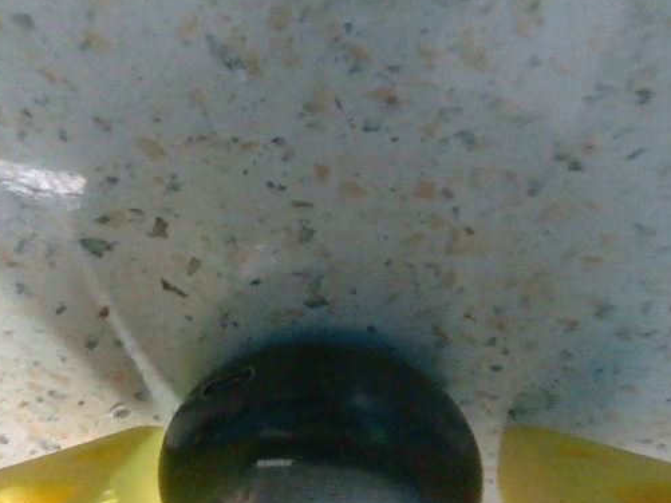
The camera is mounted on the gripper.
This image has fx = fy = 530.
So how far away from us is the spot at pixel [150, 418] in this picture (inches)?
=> 3.6
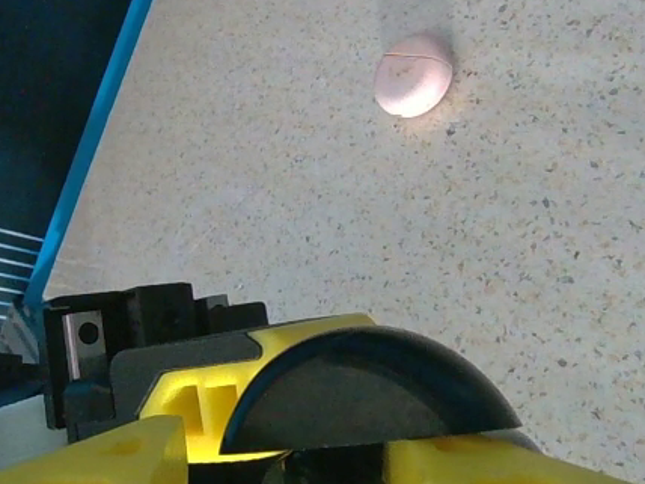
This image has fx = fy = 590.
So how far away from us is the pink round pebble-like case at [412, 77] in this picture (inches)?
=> 13.3
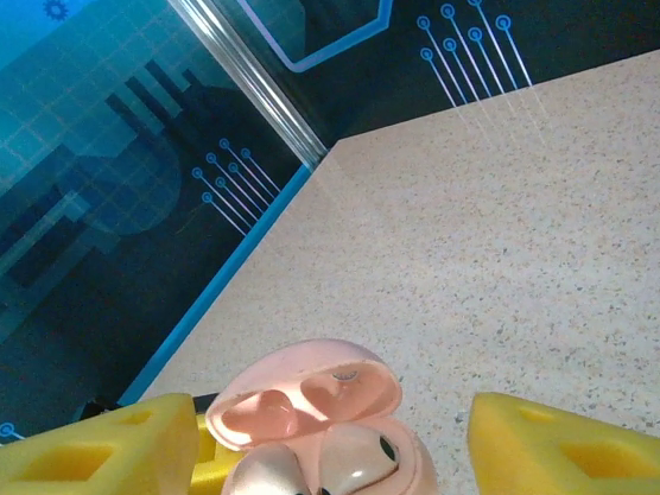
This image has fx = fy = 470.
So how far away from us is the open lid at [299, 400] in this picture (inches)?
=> 4.2
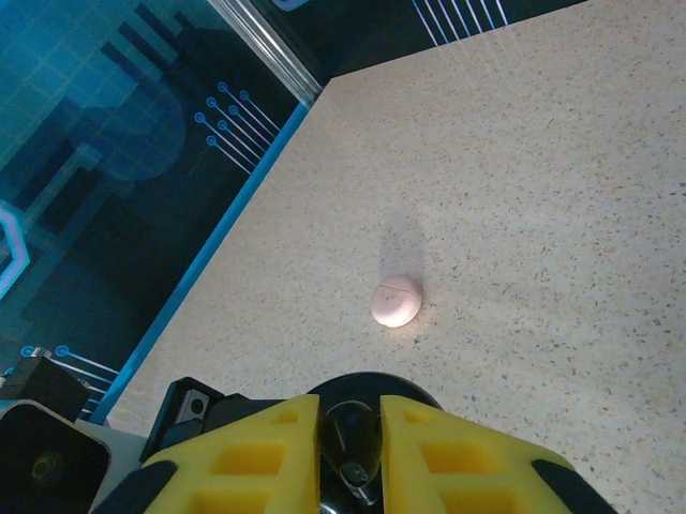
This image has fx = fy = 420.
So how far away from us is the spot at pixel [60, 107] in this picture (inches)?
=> 24.3
